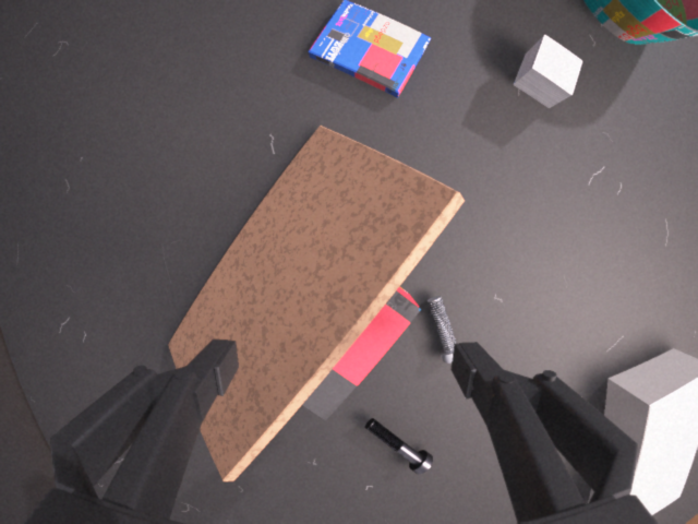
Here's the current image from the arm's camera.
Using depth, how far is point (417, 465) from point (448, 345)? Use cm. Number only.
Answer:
7.9
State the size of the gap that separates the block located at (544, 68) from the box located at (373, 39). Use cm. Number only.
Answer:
5.5
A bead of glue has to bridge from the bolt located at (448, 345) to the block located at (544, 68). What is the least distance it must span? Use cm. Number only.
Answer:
13.0
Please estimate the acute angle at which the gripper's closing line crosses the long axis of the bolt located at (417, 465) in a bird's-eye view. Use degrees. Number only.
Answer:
43
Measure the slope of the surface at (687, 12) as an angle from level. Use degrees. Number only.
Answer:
77
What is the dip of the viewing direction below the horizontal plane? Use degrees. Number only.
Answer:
84
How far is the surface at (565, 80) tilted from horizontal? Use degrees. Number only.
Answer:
0
